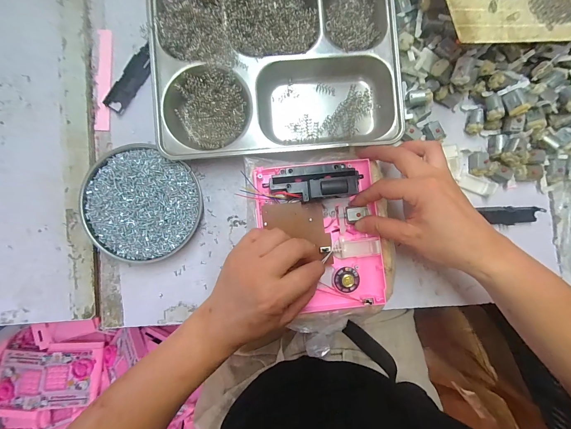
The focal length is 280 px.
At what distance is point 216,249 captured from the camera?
345 millimetres

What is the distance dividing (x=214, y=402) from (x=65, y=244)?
0.301 meters

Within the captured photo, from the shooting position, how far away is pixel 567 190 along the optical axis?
13.86 inches

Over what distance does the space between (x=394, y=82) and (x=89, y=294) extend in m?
0.438

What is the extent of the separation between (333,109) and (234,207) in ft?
0.579

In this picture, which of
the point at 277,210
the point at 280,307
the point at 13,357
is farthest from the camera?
the point at 13,357

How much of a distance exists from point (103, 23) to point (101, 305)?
34.5 centimetres

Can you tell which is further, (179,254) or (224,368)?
(224,368)

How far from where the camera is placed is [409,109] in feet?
1.113

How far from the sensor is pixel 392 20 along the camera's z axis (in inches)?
12.64

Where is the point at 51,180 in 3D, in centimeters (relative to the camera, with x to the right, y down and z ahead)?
(-27.8, -4.0, 33.0)

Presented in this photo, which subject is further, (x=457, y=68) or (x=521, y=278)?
(x=457, y=68)

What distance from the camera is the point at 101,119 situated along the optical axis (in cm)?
34.2

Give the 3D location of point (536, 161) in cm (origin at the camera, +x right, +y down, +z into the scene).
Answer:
(31.2, -6.6, 34.6)

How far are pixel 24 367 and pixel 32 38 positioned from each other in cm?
82.5

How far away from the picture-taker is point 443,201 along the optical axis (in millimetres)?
244

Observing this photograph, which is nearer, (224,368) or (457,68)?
(457,68)

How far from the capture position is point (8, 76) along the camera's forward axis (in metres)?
0.337

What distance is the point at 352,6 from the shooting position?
0.337 m

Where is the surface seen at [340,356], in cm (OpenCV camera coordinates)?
(7.7, 19.9, 38.9)

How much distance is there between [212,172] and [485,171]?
0.337 metres

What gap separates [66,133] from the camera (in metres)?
0.331

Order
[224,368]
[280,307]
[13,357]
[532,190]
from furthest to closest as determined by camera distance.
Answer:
[13,357] → [224,368] → [532,190] → [280,307]
